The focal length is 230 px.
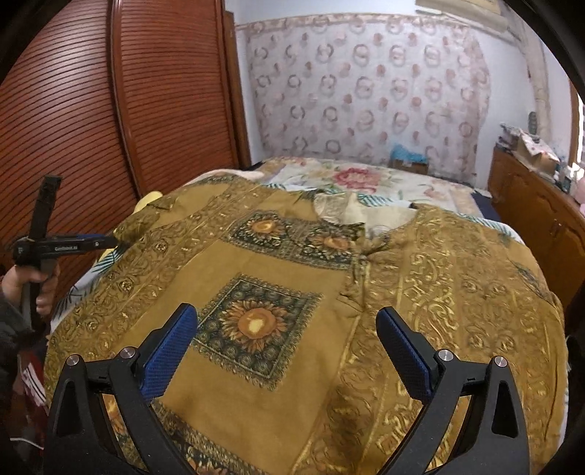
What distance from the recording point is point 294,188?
418 mm

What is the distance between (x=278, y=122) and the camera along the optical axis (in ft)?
6.60

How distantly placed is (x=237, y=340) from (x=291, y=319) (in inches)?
1.97

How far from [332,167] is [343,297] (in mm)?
1248

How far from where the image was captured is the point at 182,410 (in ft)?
0.39

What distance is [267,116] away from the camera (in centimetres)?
201.4

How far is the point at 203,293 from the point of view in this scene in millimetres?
218

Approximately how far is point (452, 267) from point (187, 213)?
36.7 centimetres

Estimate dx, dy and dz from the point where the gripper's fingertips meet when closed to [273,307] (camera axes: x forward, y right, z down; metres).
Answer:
(0.070, -0.013, 0.023)

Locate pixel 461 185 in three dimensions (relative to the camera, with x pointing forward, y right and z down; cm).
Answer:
(107.6, 110.3, -36.2)

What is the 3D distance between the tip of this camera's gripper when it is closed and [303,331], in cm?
5.8

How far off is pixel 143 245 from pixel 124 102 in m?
0.75

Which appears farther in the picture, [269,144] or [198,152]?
[269,144]

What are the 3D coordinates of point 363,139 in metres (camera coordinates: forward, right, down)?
(1.801, 0.698, -0.936)

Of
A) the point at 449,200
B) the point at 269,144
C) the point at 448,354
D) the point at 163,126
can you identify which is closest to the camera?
the point at 448,354

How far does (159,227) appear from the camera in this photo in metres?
0.28

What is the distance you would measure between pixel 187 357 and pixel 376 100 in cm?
210.8

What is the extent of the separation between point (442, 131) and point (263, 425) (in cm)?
218.1

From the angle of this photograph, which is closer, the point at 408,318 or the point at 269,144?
the point at 408,318

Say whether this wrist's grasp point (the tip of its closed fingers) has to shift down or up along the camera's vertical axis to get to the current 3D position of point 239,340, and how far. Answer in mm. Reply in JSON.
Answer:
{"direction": "down", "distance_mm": 46}

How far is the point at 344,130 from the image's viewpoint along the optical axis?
1827 mm

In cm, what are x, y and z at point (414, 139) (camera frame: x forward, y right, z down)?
(160.0, 112.6, -90.5)

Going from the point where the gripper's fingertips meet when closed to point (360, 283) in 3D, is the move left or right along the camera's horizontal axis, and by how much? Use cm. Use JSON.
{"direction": "right", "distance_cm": 7.0}

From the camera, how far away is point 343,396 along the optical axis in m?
0.12

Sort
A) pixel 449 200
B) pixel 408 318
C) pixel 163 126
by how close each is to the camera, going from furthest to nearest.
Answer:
1. pixel 449 200
2. pixel 163 126
3. pixel 408 318

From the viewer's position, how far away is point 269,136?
7.008 ft

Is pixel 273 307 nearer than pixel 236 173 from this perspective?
Yes
